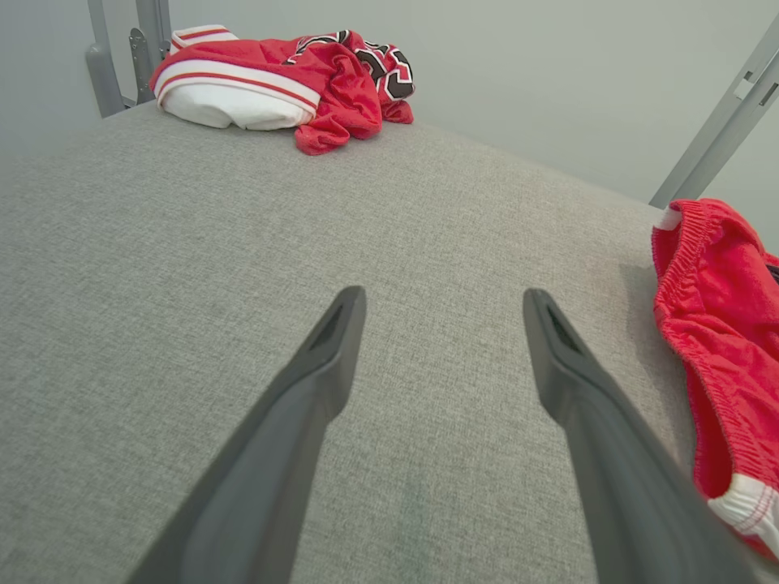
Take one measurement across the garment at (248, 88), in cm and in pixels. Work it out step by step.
True size ≈ 22.1 cm
Opposite edges: (150, 85), (409, 95)
Size in pixels = sqrt((409 - 150)^2 + (95 - 85)^2) = 259 px
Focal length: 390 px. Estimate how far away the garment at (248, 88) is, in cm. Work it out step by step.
Depth = focal length * true size / size in pixels = 390 * 22.1 / 259 = 33.3 cm
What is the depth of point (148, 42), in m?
0.707
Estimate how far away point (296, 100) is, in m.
0.314
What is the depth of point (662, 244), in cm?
26.4
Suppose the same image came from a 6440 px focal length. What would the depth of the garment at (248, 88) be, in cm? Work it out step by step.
Depth = focal length * true size / size in pixels = 6440 * 22.1 / 259 = 549.5 cm
